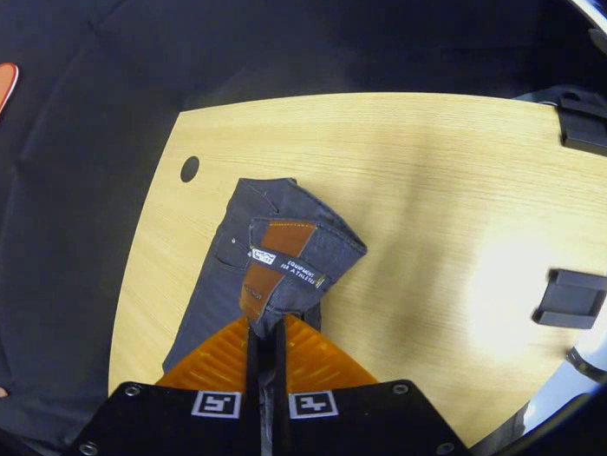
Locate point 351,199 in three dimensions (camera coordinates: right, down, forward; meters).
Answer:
(0.054, -0.035, 0.307)

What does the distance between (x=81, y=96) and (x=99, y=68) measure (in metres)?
0.075

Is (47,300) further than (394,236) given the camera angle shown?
Yes

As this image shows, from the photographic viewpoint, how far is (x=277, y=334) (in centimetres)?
12.2

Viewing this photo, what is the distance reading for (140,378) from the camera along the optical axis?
0.452 metres

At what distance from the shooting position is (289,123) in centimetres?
38.2

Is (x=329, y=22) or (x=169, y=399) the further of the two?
(x=329, y=22)

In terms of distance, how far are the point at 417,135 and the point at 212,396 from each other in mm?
313

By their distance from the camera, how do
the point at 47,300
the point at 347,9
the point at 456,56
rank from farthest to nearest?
the point at 456,56, the point at 347,9, the point at 47,300

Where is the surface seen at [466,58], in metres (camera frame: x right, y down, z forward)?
(0.655, -0.676, 0.727)

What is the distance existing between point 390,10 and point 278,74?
404 mm

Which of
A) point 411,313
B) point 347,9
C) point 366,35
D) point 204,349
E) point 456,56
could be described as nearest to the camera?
point 204,349

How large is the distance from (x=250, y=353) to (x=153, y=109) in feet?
1.962

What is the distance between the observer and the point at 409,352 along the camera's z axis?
0.234 meters

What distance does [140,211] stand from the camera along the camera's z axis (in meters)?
0.562

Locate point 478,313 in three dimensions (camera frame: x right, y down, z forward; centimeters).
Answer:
(16.3, 9.2, 20.9)

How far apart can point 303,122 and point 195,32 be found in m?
0.442

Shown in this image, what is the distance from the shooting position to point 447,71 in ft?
2.585

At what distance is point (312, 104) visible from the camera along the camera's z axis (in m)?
0.367

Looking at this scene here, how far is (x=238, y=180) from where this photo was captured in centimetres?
40.7

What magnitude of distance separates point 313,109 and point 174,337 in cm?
47.4

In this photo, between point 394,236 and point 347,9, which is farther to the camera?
point 347,9

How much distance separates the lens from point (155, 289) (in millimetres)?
470
